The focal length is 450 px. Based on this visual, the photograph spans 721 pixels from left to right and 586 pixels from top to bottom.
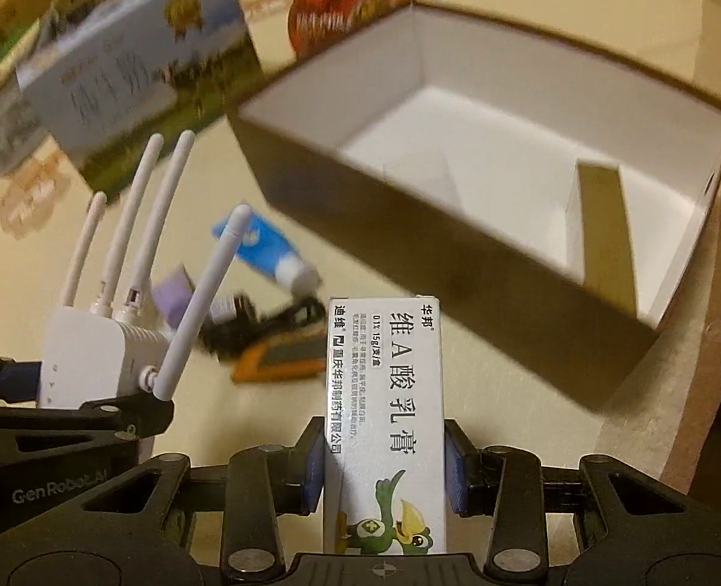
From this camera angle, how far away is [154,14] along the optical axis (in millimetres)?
401

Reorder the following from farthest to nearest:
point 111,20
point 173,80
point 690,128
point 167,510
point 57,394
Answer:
point 173,80, point 111,20, point 690,128, point 57,394, point 167,510

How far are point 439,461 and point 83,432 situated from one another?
0.11 meters

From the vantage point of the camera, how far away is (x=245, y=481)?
3.16 inches

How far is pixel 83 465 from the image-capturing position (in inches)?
3.94

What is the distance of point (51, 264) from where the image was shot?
1.545 feet

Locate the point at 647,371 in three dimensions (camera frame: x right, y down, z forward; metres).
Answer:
(0.199, 0.052, 0.266)

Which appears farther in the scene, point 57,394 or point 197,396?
point 197,396

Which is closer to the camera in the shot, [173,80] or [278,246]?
[278,246]

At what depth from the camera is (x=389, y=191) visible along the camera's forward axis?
25.0 cm

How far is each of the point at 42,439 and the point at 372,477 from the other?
95mm

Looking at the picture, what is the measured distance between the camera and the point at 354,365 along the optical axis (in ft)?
0.43

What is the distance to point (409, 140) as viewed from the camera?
1.459 ft

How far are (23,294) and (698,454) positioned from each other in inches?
27.72

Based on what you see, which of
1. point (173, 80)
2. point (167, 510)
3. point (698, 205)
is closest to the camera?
point (167, 510)

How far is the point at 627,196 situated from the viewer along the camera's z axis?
1.162 feet

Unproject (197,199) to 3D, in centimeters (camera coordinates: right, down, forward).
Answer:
(-17.7, -10.3, 46.3)

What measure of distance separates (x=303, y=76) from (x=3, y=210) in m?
0.62

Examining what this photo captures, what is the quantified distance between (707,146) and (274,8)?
0.81 metres

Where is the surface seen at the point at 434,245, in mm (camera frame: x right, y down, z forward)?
(43, -28, 262)

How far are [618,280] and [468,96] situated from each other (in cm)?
30.3

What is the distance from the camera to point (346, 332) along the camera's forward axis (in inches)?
5.39

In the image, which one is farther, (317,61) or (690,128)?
(317,61)
